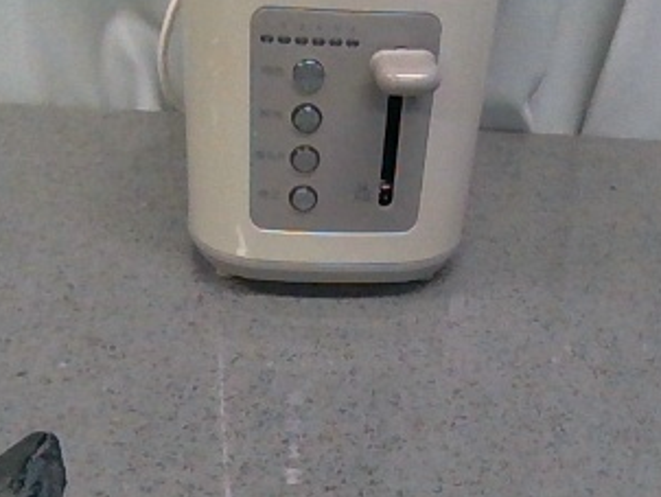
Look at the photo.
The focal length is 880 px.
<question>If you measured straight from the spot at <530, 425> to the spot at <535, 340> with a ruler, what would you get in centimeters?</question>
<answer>About 7.2 cm</answer>
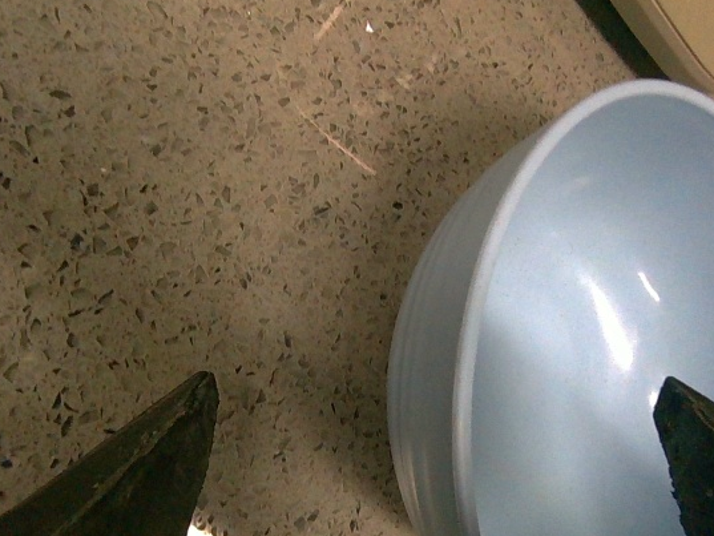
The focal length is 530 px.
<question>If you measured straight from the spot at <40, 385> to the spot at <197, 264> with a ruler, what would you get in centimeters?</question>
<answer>About 3.7 cm</answer>
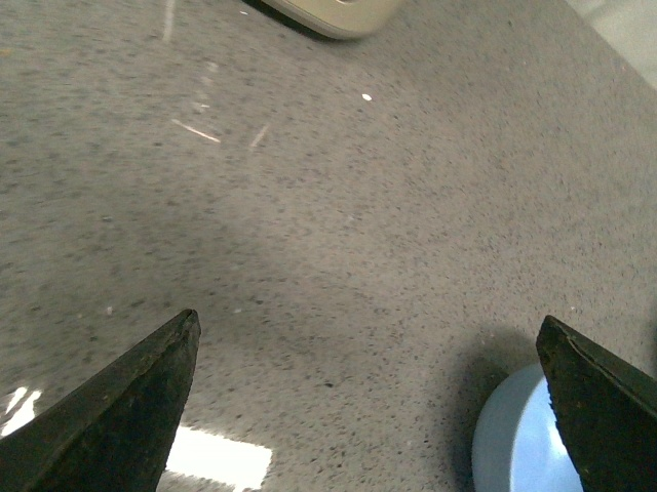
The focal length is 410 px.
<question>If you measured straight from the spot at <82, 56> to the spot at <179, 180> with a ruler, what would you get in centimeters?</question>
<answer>About 7.8 cm</answer>
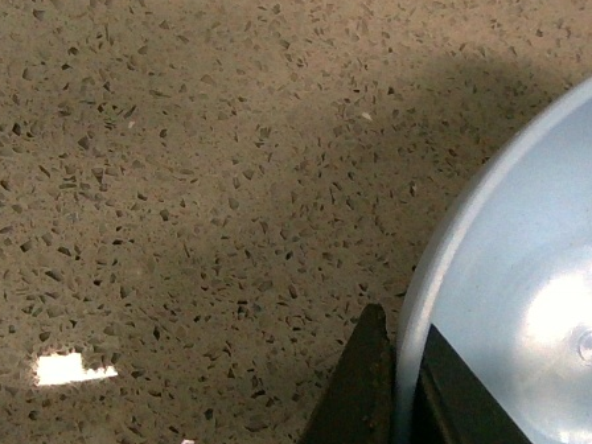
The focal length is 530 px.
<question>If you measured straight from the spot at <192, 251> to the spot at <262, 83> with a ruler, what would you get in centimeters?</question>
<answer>About 4.8 cm</answer>
